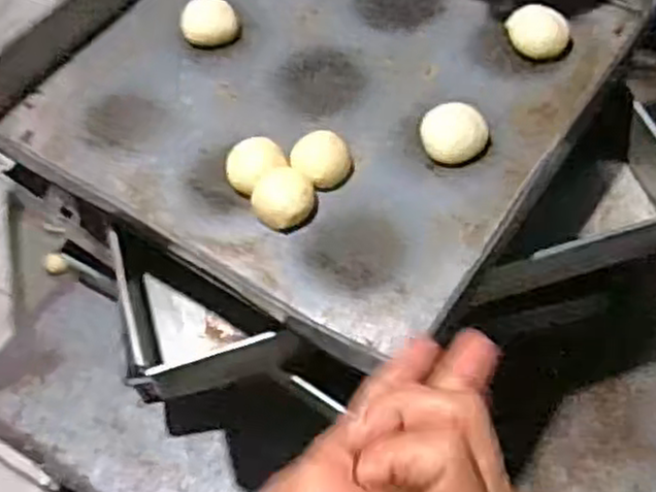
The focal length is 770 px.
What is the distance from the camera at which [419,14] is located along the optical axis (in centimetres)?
72.7

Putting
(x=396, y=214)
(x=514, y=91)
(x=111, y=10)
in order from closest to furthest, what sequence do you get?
(x=396, y=214), (x=514, y=91), (x=111, y=10)

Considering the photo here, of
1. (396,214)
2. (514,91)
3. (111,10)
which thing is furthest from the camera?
(111,10)

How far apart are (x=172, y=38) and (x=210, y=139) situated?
0.420ft

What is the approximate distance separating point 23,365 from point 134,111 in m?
0.317

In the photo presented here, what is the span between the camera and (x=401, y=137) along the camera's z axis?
647 mm

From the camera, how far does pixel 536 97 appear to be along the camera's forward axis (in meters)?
0.659

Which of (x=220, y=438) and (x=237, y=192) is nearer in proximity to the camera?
(x=237, y=192)

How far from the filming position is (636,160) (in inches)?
26.54

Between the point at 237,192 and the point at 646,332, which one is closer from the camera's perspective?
the point at 237,192

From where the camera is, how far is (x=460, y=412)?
300 millimetres

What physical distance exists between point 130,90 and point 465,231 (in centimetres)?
33.2

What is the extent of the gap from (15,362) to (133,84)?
1.094 ft

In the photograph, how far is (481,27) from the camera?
708mm

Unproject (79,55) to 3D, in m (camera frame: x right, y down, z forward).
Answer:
(-0.233, -0.179, 0.719)

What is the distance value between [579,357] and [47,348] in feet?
1.803

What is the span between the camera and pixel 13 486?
4.792ft

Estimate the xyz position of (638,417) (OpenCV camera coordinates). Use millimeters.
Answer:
(295, 162, 736)

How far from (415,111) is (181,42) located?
0.766ft

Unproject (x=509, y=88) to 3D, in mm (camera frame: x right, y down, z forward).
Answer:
(156, -136, 667)

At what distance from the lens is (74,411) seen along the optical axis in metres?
0.778

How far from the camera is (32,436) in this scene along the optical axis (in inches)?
30.06
